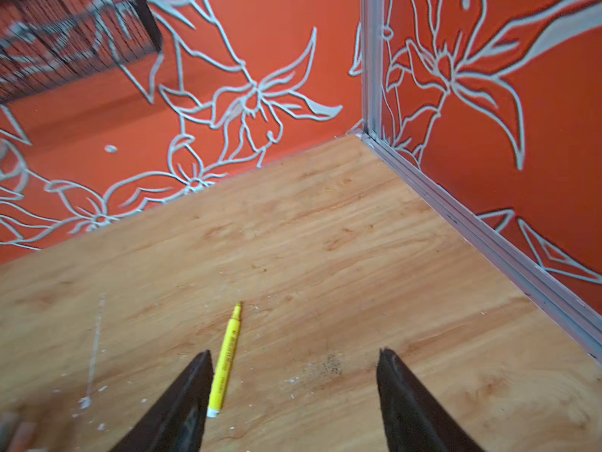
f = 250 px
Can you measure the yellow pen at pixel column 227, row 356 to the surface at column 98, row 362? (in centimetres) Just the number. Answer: 19.7
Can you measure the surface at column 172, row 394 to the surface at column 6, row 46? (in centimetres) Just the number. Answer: 58.8
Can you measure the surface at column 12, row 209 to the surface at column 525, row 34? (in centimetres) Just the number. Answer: 90.9
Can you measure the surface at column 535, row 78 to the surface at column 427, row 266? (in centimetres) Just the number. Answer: 23.6
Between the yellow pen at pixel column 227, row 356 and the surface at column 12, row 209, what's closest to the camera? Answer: yellow pen at pixel column 227, row 356
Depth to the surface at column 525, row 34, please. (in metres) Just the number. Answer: 0.282
